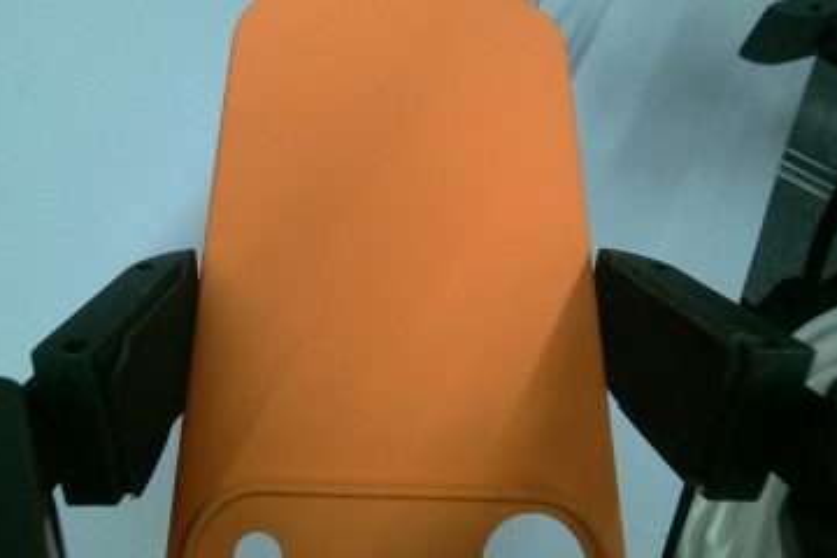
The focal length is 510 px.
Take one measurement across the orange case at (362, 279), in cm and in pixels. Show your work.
Physical size ≈ 6.9 cm
Edge pixels: (203, 279), (591, 279)
Size in pixels = 591 - 203 = 388 px
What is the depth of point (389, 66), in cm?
9.8
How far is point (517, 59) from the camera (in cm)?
10.0
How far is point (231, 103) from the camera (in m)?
0.096
